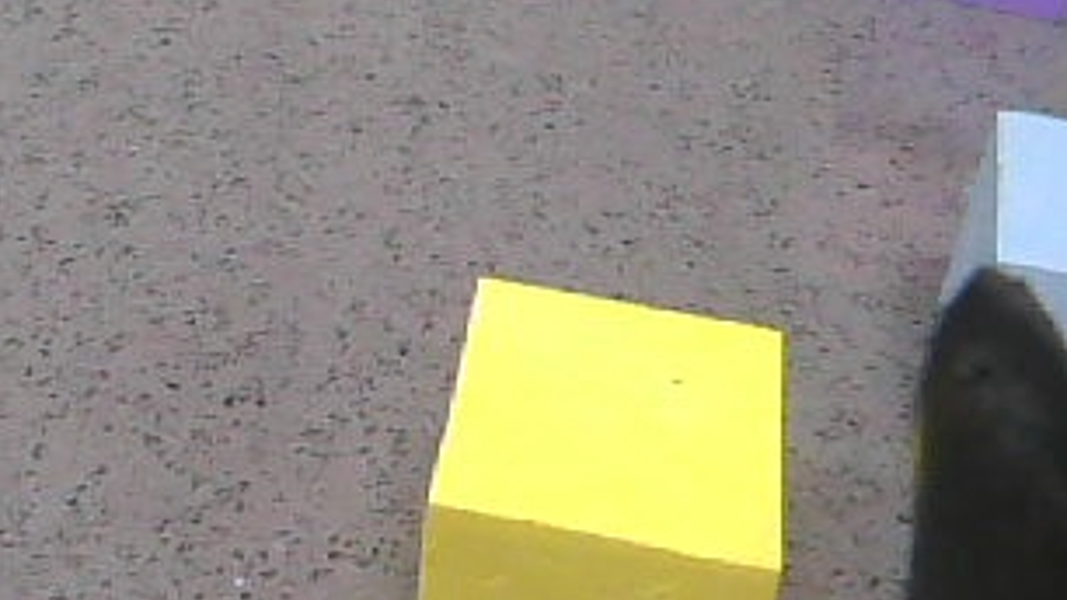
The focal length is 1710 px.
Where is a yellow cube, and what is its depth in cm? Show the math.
Position in the image: (601, 584)
Endpoints: (430, 494), (782, 565)
Span in pixels = √((782 − 430)² + (565 − 494)²) = 359 px
Actual span ≈ 5.9 cm
Distance = focal length × actual span / span in pixels = 1710 × 5.9 / 359 = 28.1 cm
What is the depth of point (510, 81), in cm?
50.4
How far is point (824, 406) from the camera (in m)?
0.40
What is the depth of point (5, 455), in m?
0.38
